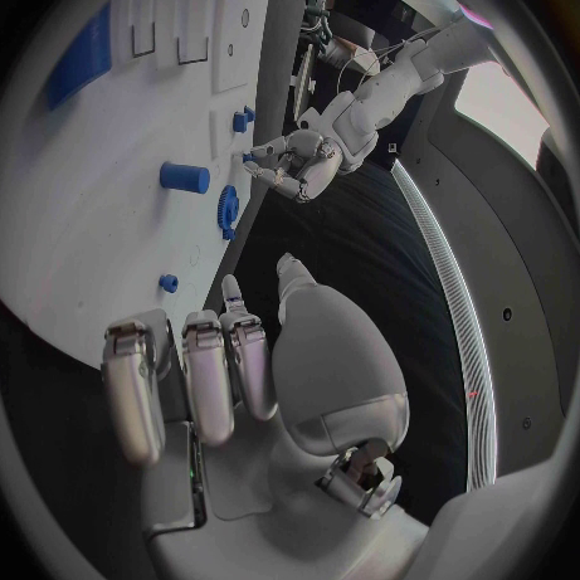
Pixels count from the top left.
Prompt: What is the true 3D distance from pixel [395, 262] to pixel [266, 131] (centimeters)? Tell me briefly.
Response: Close to 122.5 cm.

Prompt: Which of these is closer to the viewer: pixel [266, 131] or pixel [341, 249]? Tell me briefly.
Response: Pixel [266, 131] is the nearer one.

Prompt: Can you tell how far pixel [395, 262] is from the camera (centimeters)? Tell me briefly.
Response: Close to 119.2 cm.

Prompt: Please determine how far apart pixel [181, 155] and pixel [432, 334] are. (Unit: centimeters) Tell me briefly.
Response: I get 142.6 cm.

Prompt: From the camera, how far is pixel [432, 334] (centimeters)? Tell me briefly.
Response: The depth is 94.2 cm.

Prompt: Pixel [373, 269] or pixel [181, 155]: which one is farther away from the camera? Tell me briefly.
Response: The more distant is pixel [373, 269].

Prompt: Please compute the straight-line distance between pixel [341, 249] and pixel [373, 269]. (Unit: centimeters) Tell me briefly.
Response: Straight line: 24.5 cm.

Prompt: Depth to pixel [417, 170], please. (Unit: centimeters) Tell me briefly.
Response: Roughly 184.6 cm.

